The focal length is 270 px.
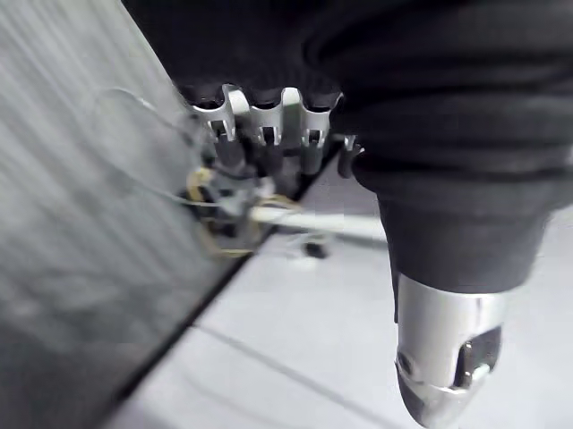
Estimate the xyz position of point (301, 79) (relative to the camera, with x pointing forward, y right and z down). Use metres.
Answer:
(0.068, 0.001, -0.036)

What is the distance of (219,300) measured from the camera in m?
0.834

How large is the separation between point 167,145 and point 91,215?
10.19 inches

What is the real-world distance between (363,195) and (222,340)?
72.2 centimetres

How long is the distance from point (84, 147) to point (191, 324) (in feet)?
1.740

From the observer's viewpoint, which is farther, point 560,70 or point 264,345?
point 264,345

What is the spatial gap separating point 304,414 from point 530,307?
513 millimetres

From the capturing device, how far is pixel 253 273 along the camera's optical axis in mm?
885

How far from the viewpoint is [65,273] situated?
574mm

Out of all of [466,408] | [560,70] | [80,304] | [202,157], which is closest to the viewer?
[560,70]

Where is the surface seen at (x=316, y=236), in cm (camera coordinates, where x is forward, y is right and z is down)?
(90.4, 7.0, 4.6)

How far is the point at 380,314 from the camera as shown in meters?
0.646

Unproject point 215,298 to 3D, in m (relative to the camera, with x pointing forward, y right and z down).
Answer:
(0.850, -0.255, 0.239)

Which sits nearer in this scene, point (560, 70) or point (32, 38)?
point (560, 70)

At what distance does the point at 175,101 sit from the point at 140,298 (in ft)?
1.767

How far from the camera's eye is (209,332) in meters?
0.754

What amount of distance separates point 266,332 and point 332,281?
0.227m

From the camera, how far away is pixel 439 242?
0.192 ft

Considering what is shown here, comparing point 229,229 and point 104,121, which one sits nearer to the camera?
point 104,121

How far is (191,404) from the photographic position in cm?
60.8

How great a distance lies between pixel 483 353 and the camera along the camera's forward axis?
0.071 m

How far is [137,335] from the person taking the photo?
0.714 m

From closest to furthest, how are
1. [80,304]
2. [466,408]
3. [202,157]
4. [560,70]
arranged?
[560,70] → [466,408] → [80,304] → [202,157]
